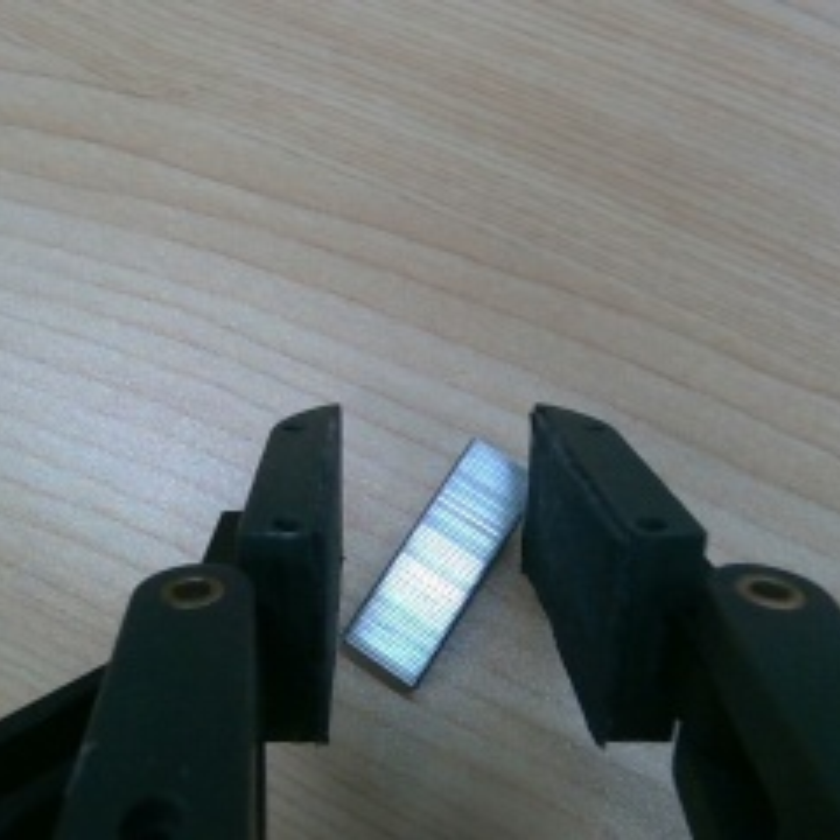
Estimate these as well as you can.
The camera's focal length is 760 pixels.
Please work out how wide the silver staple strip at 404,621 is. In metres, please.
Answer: 0.011m
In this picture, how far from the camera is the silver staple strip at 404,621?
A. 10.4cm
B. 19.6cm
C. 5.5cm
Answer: A. 10.4cm
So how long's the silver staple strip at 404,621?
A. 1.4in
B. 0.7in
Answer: A. 1.4in
